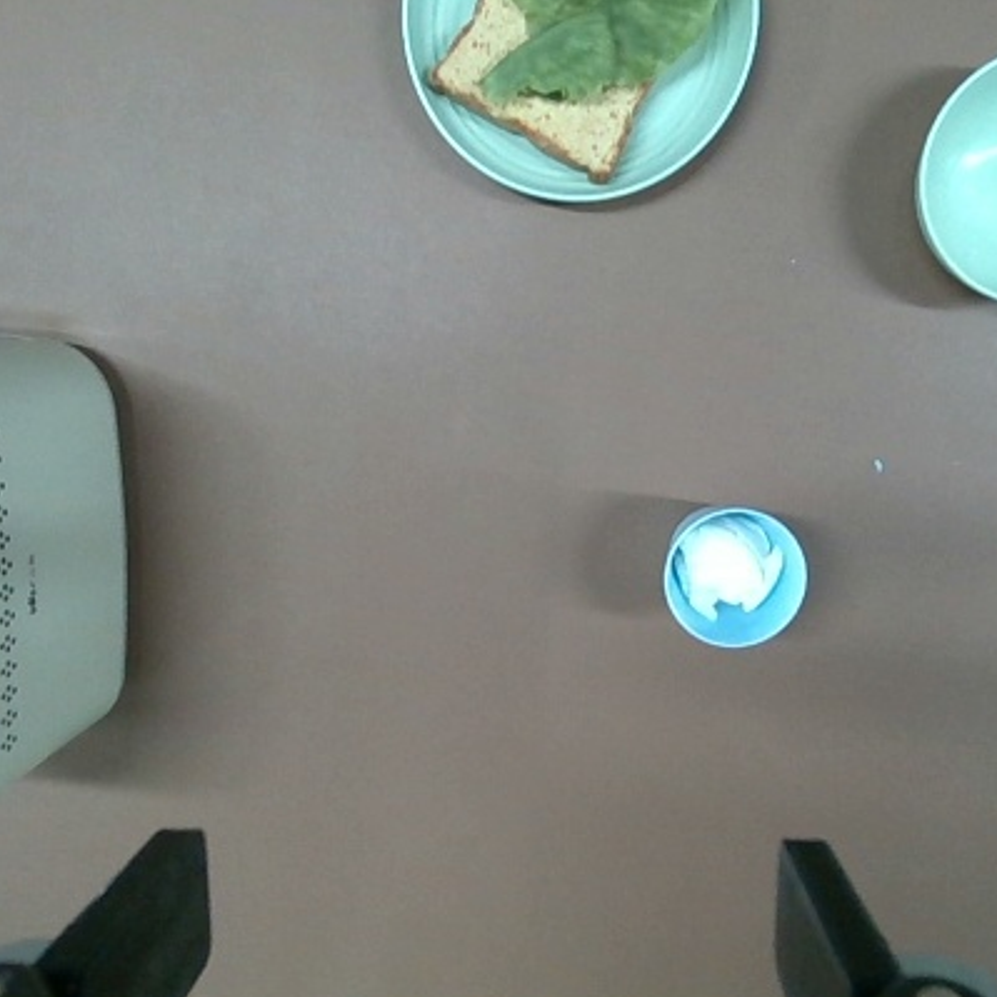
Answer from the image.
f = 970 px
approach-axis distance from the jaw tips to the sky-blue cup at pixel (738, 628) = 41.4 cm
lateral move to align with the sky-blue cup at pixel (738, 628) = 11.9 cm right
